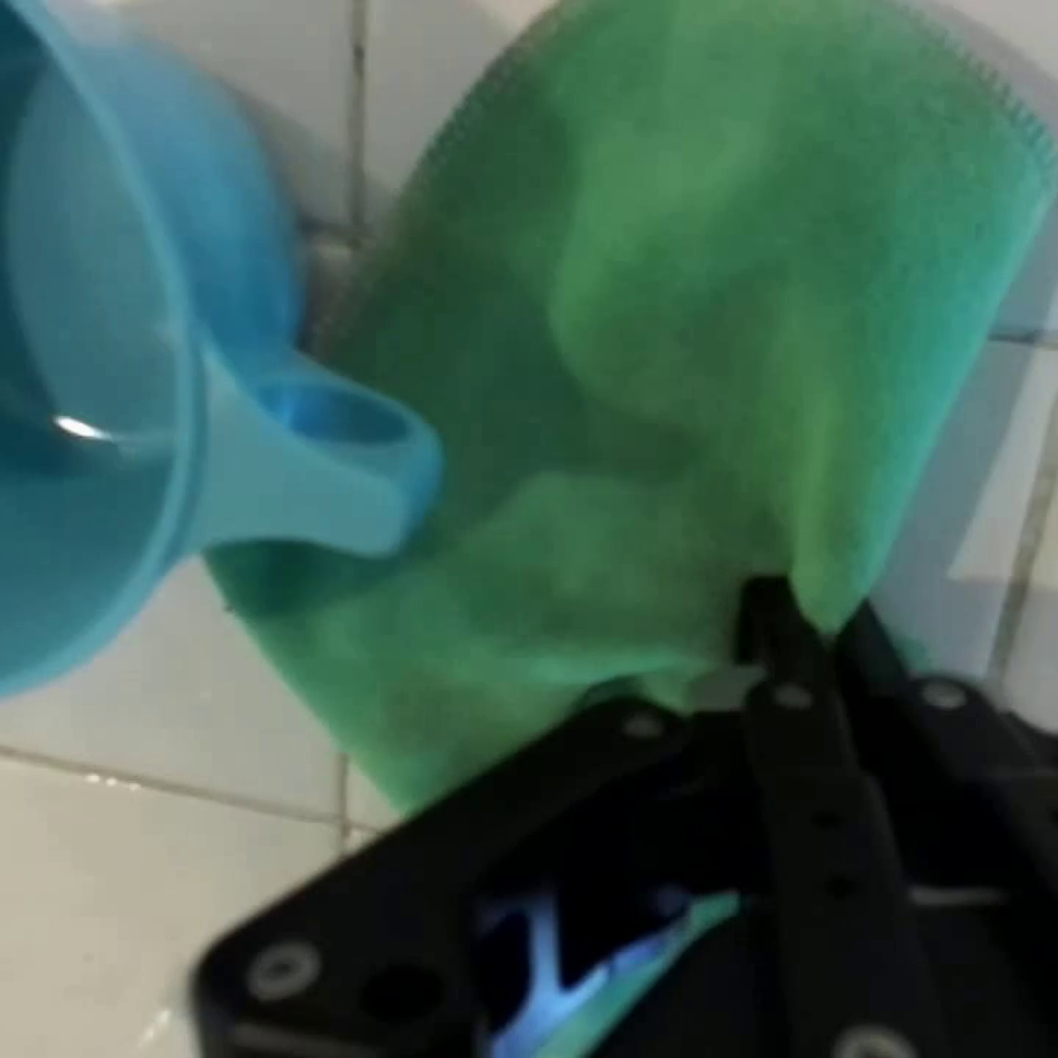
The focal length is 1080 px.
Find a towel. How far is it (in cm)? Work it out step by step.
Pixel: (692, 259)
Opposite edges: (361, 263), (898, 527)
Span in pixels = sqrt((898 - 361)^2 + (527 - 263)^2) = 598 px
Physical span ≈ 8.9 cm
Depth = focal length * physical span / span in pixels = 1080 * 8.9 / 598 = 16.1 cm
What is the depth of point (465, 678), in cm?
17.7
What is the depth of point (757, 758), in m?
0.110
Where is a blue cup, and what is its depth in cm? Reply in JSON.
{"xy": [0, 401], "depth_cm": 18.4}
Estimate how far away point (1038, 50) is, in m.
0.147
